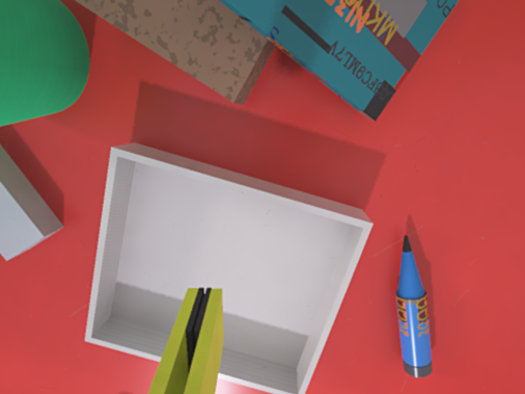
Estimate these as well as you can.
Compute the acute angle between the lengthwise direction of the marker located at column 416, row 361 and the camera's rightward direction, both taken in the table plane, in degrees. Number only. 78
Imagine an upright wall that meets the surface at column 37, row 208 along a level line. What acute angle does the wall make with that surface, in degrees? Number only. 0
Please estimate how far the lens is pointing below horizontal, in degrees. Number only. 77
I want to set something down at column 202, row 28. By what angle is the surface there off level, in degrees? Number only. 0
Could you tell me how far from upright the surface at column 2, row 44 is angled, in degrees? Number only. 8
